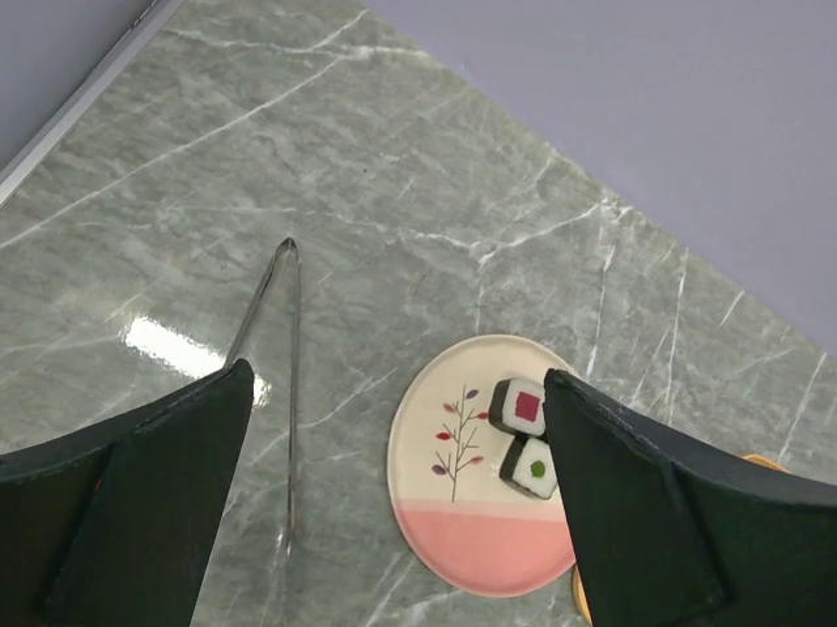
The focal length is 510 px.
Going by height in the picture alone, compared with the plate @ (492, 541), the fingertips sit higher.
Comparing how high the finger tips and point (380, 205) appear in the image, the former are lower.
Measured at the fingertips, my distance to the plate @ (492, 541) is 31.5cm.
